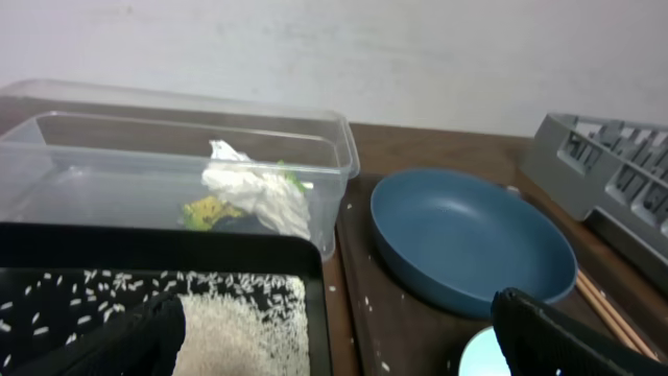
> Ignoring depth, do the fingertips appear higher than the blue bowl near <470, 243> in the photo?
no
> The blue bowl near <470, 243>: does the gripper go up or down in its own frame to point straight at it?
down
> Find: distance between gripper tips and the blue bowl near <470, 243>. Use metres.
0.324 m
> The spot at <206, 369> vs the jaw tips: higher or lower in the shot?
lower
